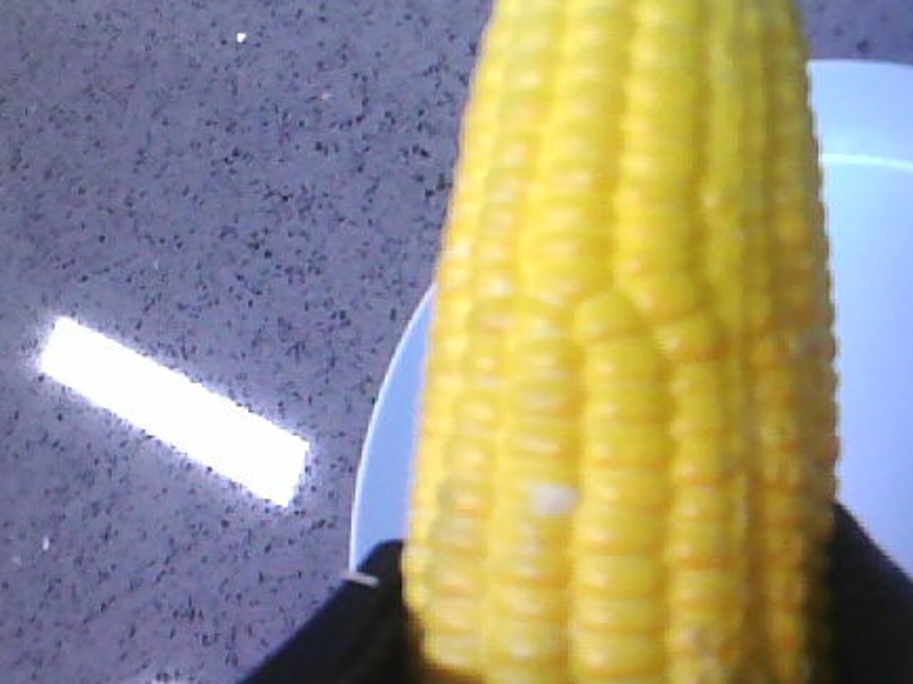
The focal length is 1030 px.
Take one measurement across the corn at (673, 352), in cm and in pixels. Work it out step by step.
Actual size ≈ 4.0 cm
Edge pixels: (432, 352), (832, 352)
Apparent size = 832 - 432 = 400 px
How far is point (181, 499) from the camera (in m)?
0.29
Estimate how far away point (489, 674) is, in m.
0.09
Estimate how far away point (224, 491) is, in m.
0.28
